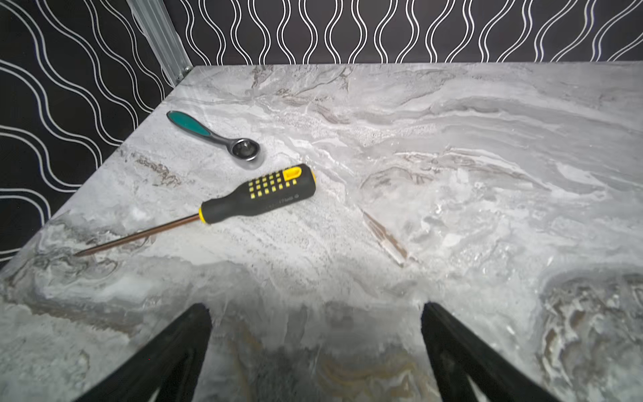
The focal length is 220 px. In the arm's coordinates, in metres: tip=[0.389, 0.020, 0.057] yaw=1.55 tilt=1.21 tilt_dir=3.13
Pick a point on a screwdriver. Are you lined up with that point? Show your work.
Screwdriver: at (258, 196)
Where the gripper would land if it went straight down: (320, 342)
Gap right in the picture ≈ -0.048 m
Gap up in the picture ≈ 0.092 m
Picture right, in the arm's axes = (cos(yaw), sin(yaw)) = (cos(1.55), sin(1.55)) = (0.021, 1.000)
Picture up, in the arm's axes = (-sin(yaw), cos(yaw)) = (-1.000, 0.021)
Move = gap right · picture right + gap up · picture up = -0.048 · (0.021, 1.000) + 0.092 · (-1.000, 0.021) = (-0.093, -0.046) m
Target = tip + move = (0.389, 0.020) + (-0.093, -0.046) = (0.296, -0.026) m
Distance to move = √((-0.093)² + (-0.046)²) = 0.104 m
Lined up (within 0.02 m)? 0.104 ≥ 0.02, so no
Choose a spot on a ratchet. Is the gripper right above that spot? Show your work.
Ratchet: at (215, 139)
Where the gripper would land if it went straight down: (320, 342)
Gap right in the picture ≈ -0.113 m
Gap up in the picture ≈ 0.183 m
Picture right, in the arm's axes = (cos(yaw), sin(yaw)) = (cos(1.55), sin(1.55)) = (0.021, 1.000)
Picture up, in the arm's axes = (-sin(yaw), cos(yaw)) = (-1.000, 0.021)
Move = gap right · picture right + gap up · picture up = -0.113 · (0.021, 1.000) + 0.183 · (-1.000, 0.021) = (-0.185, -0.109) m
Target = tip + move = (0.389, 0.020) + (-0.185, -0.109) = (0.204, -0.089) m
Distance to move = √((-0.185)² + (-0.109)²) = 0.215 m
Lined up (within 0.02 m)? 0.215 ≥ 0.02, so no
